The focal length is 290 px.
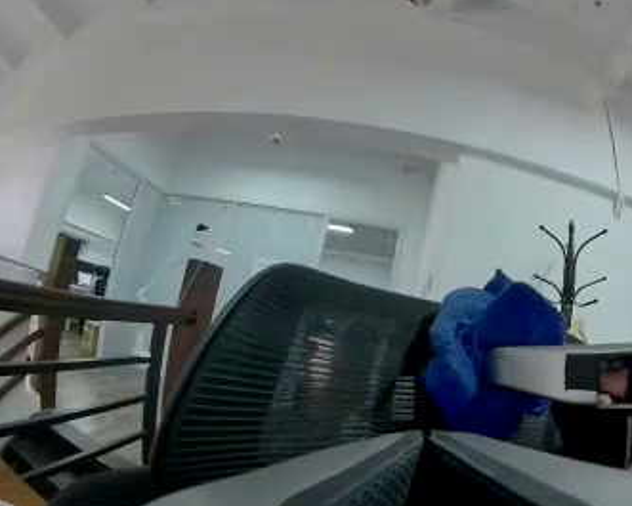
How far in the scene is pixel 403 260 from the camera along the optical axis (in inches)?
125.67

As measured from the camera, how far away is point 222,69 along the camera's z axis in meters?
1.944

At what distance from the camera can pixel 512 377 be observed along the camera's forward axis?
129mm

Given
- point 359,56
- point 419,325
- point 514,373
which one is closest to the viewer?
point 514,373

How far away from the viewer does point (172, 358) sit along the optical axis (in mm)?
1483

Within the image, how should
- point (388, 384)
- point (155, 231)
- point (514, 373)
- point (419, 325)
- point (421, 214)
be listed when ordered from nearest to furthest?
point (514, 373), point (388, 384), point (419, 325), point (421, 214), point (155, 231)

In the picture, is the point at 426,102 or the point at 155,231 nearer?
the point at 426,102

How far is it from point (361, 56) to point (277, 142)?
192.4cm

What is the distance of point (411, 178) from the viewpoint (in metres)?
3.397

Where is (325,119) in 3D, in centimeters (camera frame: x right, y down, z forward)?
(2.4, -75.2, 162.5)

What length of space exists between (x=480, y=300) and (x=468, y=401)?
7.1cm

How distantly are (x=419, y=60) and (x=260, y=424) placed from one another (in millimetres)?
2070

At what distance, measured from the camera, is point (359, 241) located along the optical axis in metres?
3.690

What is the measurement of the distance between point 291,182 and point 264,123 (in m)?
1.867

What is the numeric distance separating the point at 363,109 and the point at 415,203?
1998mm

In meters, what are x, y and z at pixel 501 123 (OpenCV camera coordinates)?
(0.993, -0.797, 1.373)

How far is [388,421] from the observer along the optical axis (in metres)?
0.174

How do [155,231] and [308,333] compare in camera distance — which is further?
[155,231]

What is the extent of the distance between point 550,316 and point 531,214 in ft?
4.875

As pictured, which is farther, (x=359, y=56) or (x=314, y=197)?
(x=314, y=197)

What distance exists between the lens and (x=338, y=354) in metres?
0.178

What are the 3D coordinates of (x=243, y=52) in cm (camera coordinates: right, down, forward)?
(-58.4, -138.8, 195.1)

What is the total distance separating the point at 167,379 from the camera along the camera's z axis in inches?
57.19
